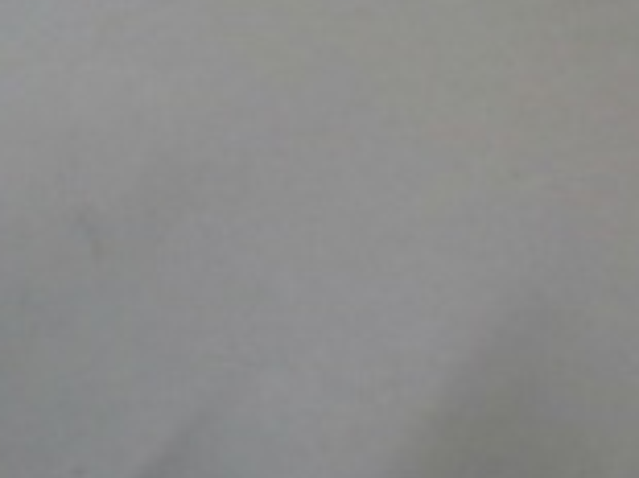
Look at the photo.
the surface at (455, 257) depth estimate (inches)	6.2
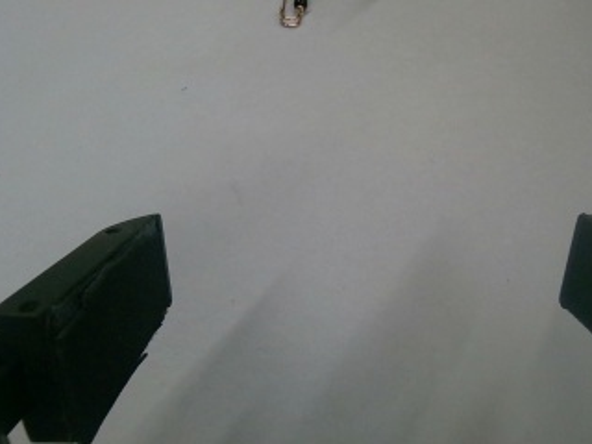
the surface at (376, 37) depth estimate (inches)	8.1
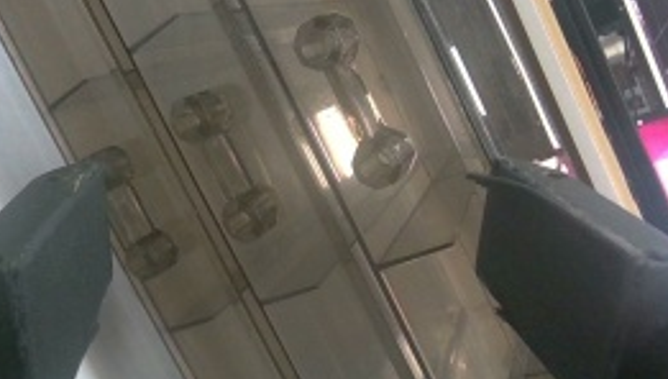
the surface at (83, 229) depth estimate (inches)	3.4
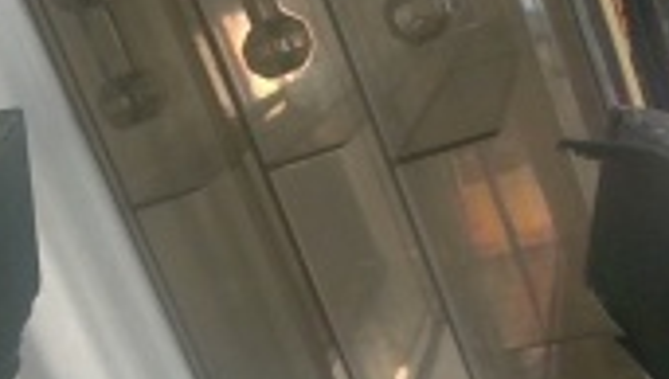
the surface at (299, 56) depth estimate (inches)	6.5
